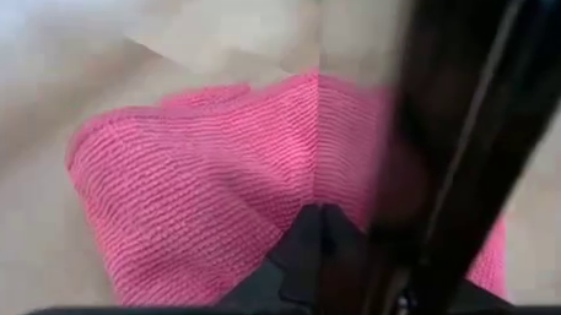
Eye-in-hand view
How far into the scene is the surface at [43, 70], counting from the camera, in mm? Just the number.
166
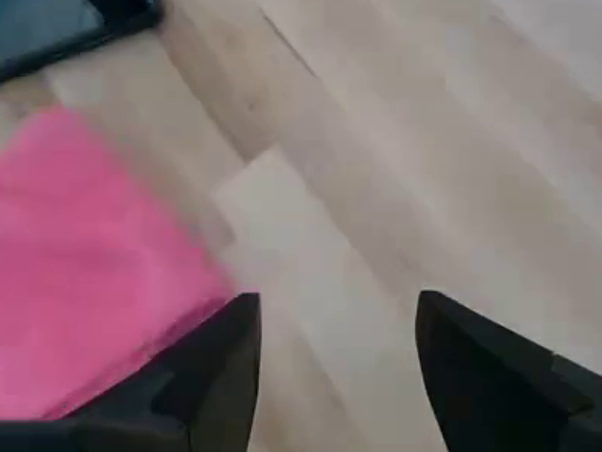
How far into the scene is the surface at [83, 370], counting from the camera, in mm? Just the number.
226
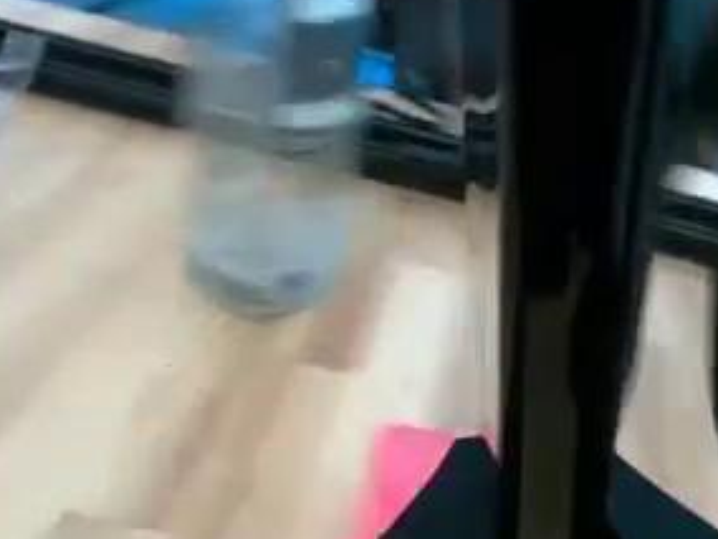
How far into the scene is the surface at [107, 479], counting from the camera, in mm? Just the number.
344
